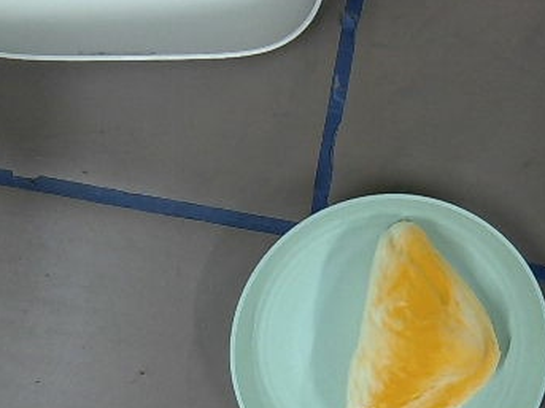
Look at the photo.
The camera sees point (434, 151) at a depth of 0.46 metres.
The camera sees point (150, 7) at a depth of 0.32 metres.
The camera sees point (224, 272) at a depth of 0.47 metres.
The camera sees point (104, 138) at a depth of 0.47 metres.
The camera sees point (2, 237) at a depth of 0.48 metres.
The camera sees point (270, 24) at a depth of 0.38 metres.
